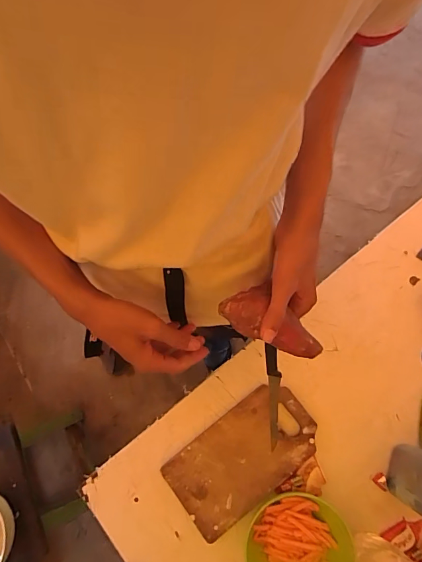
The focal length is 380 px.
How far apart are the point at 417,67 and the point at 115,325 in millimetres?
1917

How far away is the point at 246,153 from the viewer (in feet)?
0.949

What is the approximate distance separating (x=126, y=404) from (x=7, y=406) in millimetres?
424

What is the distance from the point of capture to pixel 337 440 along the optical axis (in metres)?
0.630

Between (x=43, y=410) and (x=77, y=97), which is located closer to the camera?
(x=77, y=97)

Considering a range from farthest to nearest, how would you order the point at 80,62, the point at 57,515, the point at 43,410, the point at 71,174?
the point at 43,410, the point at 57,515, the point at 71,174, the point at 80,62

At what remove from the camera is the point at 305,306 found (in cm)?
44.5

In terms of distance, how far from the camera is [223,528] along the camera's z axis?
587 millimetres

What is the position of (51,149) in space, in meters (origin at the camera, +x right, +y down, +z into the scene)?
(-0.112, -0.092, 0.266)

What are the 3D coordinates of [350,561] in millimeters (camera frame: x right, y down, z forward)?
(193, 388, 525)

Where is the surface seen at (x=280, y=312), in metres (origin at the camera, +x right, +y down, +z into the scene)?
(0.074, 0.033, 0.404)

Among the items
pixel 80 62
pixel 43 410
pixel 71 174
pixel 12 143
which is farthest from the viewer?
pixel 43 410

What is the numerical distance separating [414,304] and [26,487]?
91.2 centimetres

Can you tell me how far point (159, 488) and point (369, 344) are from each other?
1.407 ft

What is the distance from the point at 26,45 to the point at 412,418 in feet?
2.350

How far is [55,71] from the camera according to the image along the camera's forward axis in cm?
21.0

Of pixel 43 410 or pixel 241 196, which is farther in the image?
pixel 43 410

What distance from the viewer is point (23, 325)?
1431 mm

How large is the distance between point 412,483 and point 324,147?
477mm

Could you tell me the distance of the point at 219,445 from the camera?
615mm

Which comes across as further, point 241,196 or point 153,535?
point 153,535

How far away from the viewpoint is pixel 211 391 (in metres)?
0.652

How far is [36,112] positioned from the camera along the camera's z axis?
0.237m
